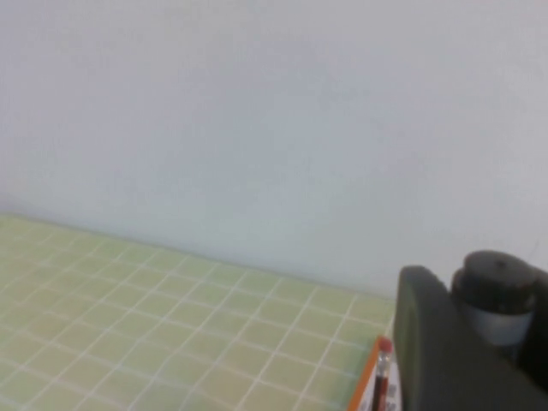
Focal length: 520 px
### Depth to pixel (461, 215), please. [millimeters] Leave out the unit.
518

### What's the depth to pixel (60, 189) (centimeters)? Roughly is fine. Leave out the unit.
77

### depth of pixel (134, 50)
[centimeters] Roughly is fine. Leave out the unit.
59

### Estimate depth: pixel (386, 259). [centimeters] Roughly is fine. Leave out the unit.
58

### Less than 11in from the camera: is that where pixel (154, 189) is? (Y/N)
N

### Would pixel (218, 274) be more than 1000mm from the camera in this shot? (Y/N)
N

